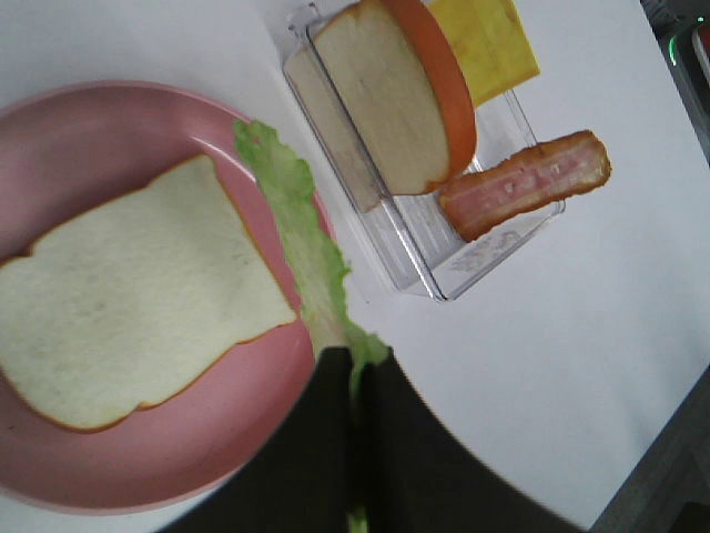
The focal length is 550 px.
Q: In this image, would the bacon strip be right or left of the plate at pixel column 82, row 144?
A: Right.
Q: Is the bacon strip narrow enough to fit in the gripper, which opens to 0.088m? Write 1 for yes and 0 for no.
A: 1
